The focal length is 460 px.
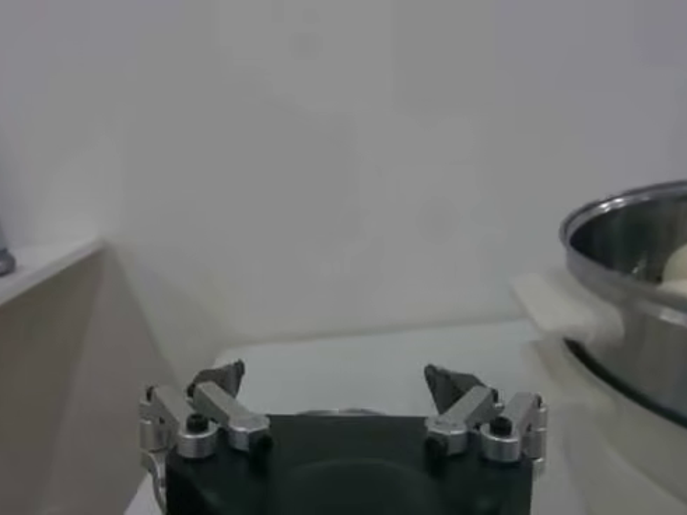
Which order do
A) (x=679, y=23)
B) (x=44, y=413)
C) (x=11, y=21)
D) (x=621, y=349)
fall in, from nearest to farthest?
1. (x=621, y=349)
2. (x=679, y=23)
3. (x=11, y=21)
4. (x=44, y=413)

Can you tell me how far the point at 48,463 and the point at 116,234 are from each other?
1.679ft

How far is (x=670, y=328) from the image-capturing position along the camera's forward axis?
238mm

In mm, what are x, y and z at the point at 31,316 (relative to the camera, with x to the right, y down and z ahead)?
(-541, 103, 763)

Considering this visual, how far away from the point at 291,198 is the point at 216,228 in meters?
0.126

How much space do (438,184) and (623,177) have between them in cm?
22.9

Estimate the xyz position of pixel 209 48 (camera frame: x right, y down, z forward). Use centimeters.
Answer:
(-18.1, -28.1, 61.4)

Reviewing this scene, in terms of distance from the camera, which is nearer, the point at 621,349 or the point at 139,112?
the point at 621,349

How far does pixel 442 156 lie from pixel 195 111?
347mm

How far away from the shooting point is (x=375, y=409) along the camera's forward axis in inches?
20.32

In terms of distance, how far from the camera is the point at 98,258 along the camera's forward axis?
0.716 meters

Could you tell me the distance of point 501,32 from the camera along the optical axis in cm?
57.4

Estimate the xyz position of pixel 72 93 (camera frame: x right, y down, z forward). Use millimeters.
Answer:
(-396, -240, 651)

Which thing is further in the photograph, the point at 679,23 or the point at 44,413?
the point at 44,413

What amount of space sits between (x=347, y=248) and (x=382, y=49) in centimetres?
26.4

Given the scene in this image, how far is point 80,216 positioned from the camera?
2.298ft

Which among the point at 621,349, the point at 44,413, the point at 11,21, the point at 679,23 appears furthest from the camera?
the point at 44,413

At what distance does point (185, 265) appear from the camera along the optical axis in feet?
2.300

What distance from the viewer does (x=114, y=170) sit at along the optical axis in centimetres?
67.4

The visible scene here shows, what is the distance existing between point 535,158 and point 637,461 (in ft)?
1.362

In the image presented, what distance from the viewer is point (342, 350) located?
65.0cm

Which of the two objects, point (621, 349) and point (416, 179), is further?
point (416, 179)

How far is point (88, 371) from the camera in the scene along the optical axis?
77.9 centimetres
